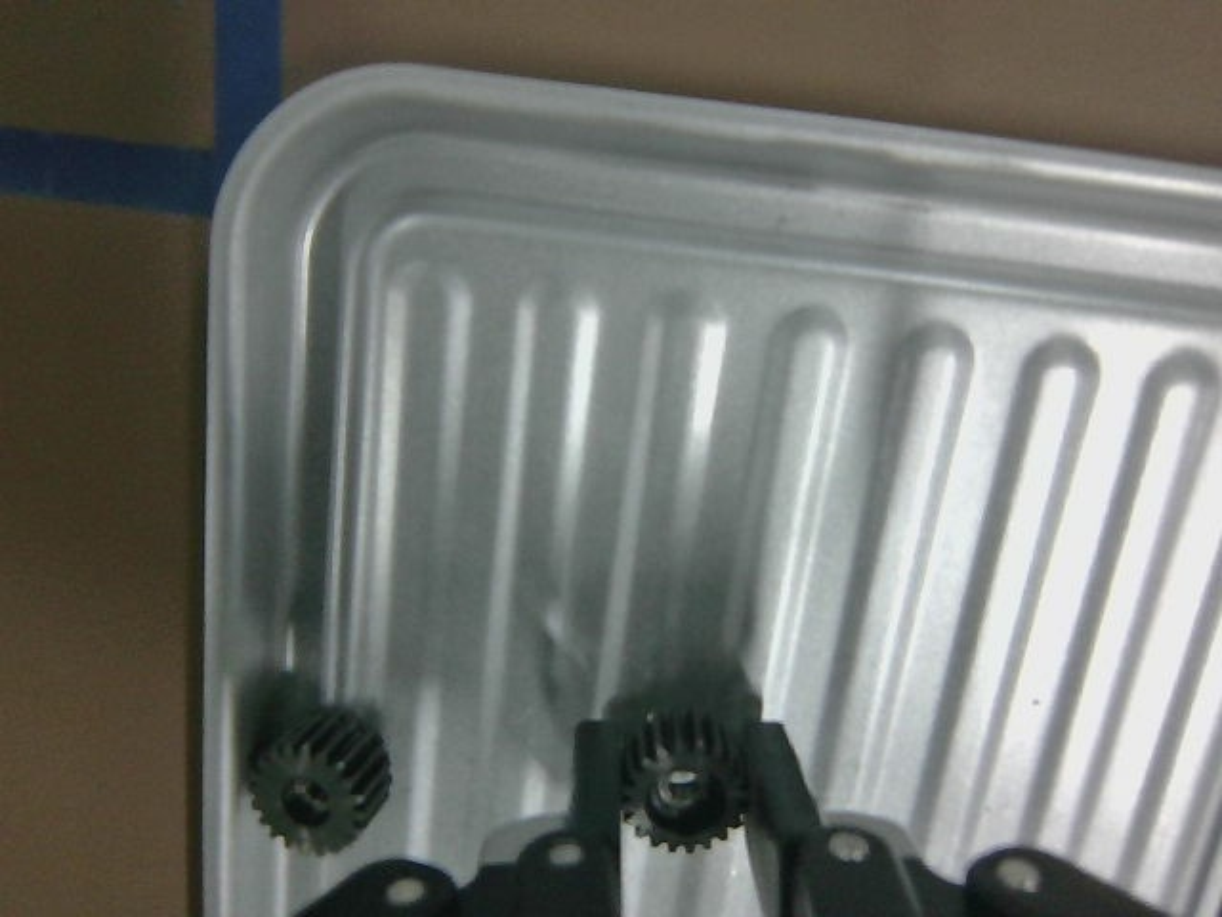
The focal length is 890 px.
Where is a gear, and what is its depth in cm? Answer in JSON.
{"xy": [319, 782], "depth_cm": 14.6}
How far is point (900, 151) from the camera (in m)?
0.125
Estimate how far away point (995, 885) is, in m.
0.102
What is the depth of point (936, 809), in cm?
16.3
